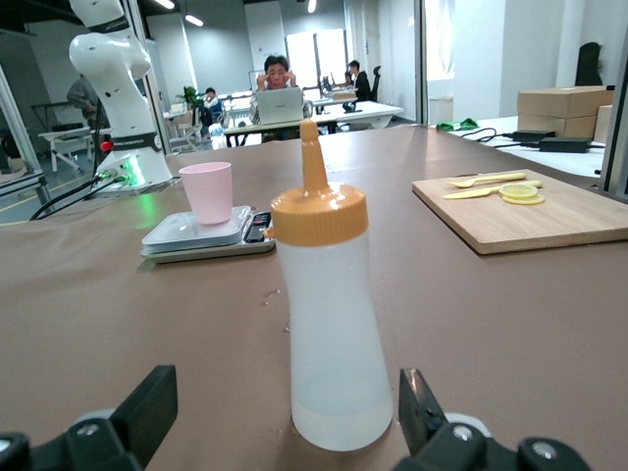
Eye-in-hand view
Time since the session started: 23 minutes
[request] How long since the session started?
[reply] 23 minutes
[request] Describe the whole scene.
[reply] A squeeze bottle with an orange top stands on a brown table, with a pink cup on a scale and a wooden board holding yellow items behind it. A white robot arm is at the left, and black gripper fingers show at the bottom. In the background, people sit at desks in a bright office.
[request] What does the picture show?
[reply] A robot gripper faces an orange-topped squeeze bottle on a brown table in an office-like workspace.
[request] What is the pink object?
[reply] A cup
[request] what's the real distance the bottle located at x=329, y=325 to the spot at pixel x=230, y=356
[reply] 16.5 cm
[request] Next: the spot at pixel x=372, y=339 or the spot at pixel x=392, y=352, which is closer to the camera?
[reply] the spot at pixel x=372, y=339
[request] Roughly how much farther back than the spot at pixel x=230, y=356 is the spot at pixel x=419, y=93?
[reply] 135.3 cm
